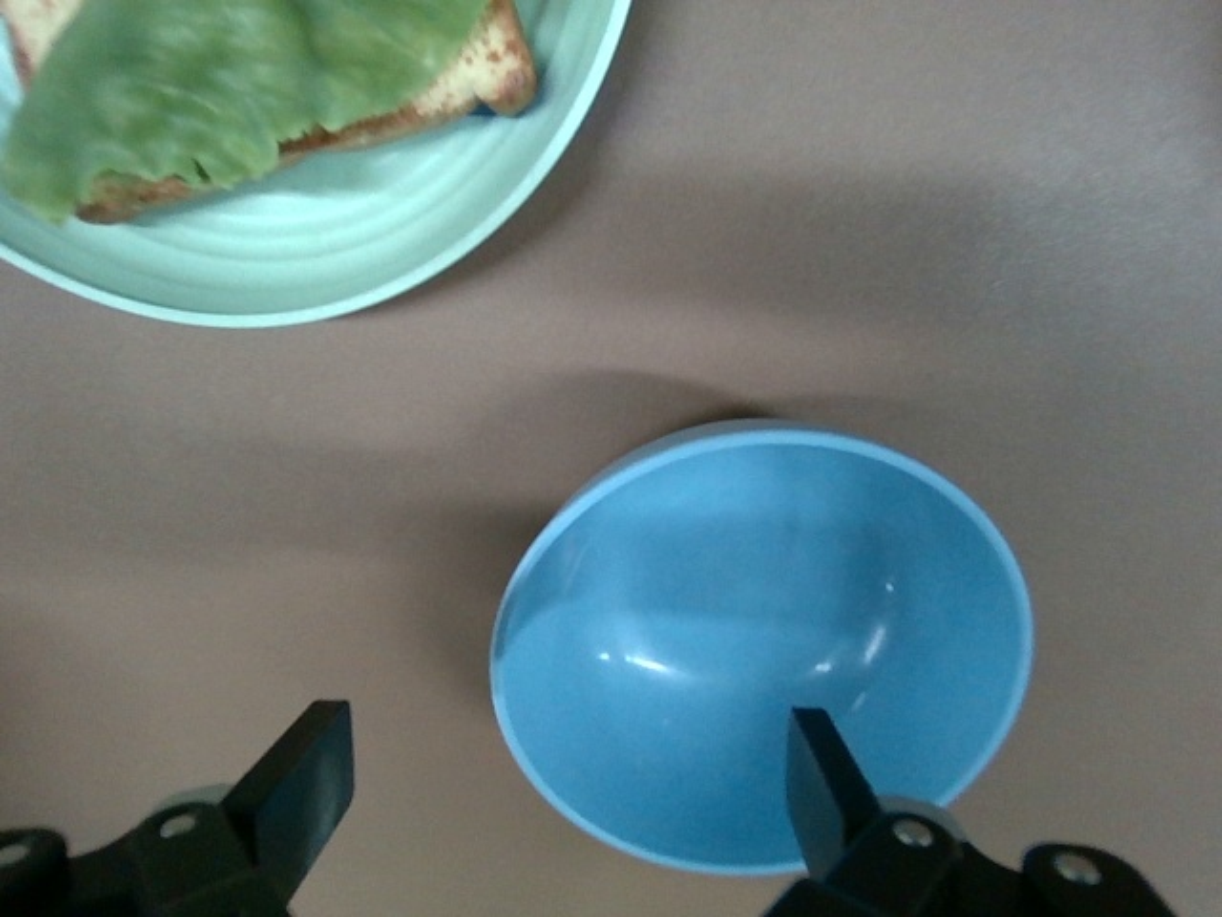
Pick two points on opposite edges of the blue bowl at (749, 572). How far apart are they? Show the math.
True size ≈ 13.3 cm
Opposite edges: (510, 750), (1000, 536)
Size in pixels = sqrt((1000 - 510)^2 + (750 - 536)^2) = 535 px
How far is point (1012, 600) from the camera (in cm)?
17.8
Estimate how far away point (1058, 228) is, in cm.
19.7
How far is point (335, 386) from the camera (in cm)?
21.6
